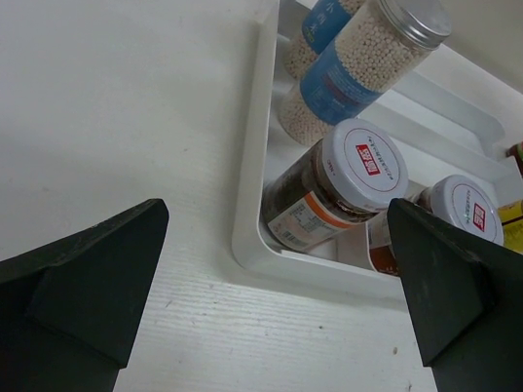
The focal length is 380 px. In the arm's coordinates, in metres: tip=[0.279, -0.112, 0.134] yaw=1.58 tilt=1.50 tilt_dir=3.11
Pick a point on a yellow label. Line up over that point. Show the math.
Yellow label: at (521, 237)
Spot straight below the gripper: (178, 288)
Gap right in the picture ≈ 0.231 m
Gap up in the picture ≈ 0.049 m
Picture right, in the arm's axes = (cos(yaw), sin(yaw)) = (cos(1.58), sin(1.58)) = (-0.009, 1.000)
Picture up, in the arm's axes = (-sin(yaw), cos(yaw)) = (-1.000, -0.009)
Move = gap right * picture right + gap up * picture up = 0.231 * (-0.009, 1.000) + 0.049 * (-1.000, -0.009) = (-0.051, 0.231) m
Target = tip + move = (0.279, -0.112) + (-0.051, 0.231) = (0.228, 0.119) m
Length of the move = sqrt((-0.051)^2 + 0.231^2) = 0.237 m
Lined up before moving (within 0.02 m)? 0.237 >= 0.02, so no
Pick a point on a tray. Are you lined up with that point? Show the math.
Tray: at (432, 140)
Spot straight below the gripper: (178, 288)
Gap right in the picture ≈ 0.252 m
Gap up in the picture ≈ 0.198 m
Picture right, in the arm's axes = (cos(yaw), sin(yaw)) = (cos(1.58), sin(1.58)) = (-0.009, 1.000)
Picture up, in the arm's axes = (-sin(yaw), cos(yaw)) = (-1.000, -0.009)
Move = gap right * picture right + gap up * picture up = 0.252 * (-0.009, 1.000) + 0.198 * (-1.000, -0.009) = (-0.200, 0.250) m
Target = tip + move = (0.279, -0.112) + (-0.200, 0.250) = (0.079, 0.138) m
Length of the move = sqrt((-0.200)^2 + 0.250^2) = 0.320 m
Lined up (within 0.02 m)? 0.320 >= 0.02, so no
